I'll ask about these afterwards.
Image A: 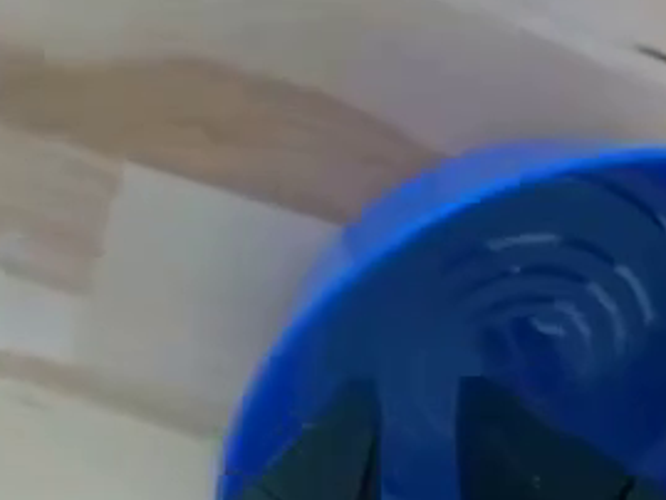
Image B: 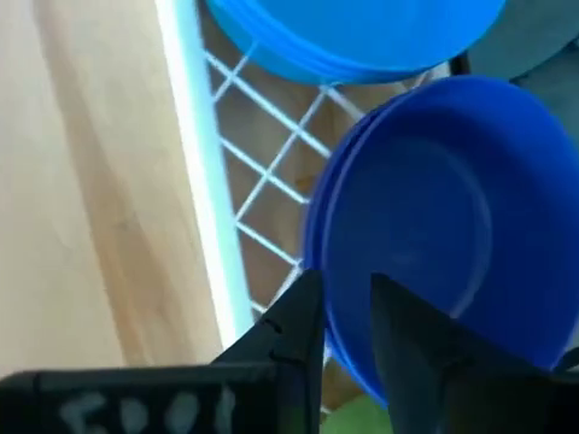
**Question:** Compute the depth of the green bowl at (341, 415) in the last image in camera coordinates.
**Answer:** About 17.8cm.

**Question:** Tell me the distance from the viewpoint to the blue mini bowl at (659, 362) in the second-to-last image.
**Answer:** About 15.5cm.

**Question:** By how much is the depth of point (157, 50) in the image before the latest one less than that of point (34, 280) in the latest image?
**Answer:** 2.3cm.

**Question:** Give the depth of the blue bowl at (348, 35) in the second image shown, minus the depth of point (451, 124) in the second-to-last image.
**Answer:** -2.7cm.

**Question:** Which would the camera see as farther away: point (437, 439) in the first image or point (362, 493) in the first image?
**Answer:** Point (437, 439) in the first image.

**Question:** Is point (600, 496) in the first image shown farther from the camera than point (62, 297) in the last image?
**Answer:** No.

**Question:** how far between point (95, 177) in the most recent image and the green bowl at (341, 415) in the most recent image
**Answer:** About 15.0cm.

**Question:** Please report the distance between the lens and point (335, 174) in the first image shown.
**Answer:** About 14.6cm.

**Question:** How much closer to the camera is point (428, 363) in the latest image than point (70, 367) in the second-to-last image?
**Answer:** 9.7cm.

